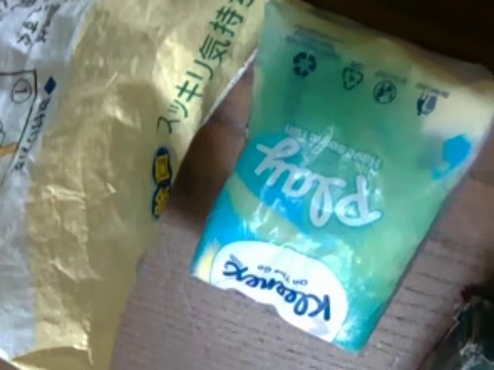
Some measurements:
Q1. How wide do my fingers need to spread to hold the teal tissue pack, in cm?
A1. 4

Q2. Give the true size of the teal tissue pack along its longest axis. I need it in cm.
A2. 7

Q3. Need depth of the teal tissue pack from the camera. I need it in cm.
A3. 12

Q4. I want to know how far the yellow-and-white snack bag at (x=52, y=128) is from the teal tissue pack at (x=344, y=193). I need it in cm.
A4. 6

